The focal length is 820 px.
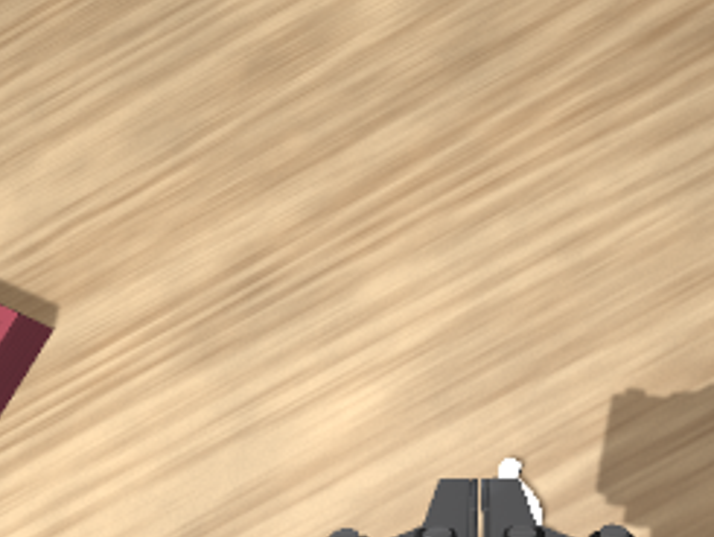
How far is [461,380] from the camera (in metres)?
0.260

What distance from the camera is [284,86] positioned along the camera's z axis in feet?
1.118

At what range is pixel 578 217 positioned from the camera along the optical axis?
0.264 m

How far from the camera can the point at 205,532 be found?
278 millimetres

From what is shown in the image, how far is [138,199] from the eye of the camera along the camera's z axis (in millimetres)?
348

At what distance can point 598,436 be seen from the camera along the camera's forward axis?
23.6 cm

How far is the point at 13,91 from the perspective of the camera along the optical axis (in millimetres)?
409

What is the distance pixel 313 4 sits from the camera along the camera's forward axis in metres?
0.353
